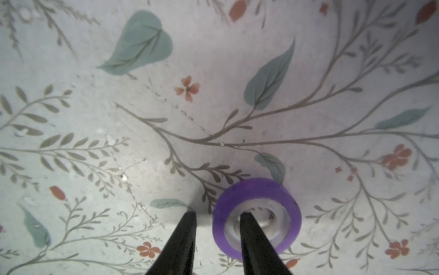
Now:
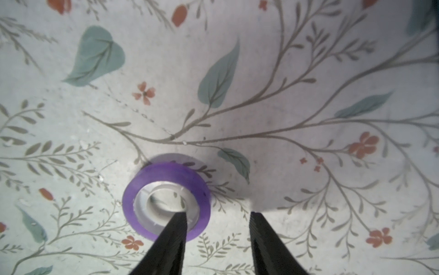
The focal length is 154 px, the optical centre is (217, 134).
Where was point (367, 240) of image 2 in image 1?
[386, 252]
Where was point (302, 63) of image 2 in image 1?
[352, 71]
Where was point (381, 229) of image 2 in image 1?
[400, 241]
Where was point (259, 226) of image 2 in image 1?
on the gripper
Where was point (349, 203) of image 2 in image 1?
[375, 214]
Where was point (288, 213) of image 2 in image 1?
[315, 222]
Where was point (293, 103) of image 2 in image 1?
[337, 111]
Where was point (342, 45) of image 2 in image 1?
[392, 57]
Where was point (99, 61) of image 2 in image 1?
[143, 50]
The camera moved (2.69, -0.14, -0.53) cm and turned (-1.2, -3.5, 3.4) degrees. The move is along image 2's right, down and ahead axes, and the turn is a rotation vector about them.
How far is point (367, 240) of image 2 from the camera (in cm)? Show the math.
Match in image 1: (386, 252)
Lens distortion: small, but non-square pixels can throw off triangulation
Depth ≈ 11.4 cm
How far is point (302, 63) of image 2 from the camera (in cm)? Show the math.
Match in image 1: (352, 71)
Lens distortion: small, but non-square pixels can throw off triangulation
Depth ≈ 7.6 cm
